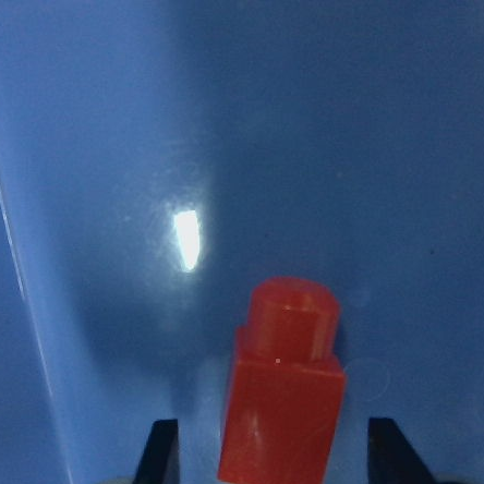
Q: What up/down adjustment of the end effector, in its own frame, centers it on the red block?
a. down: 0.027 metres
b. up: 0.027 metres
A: b
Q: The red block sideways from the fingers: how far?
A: Right: 0.004 metres.
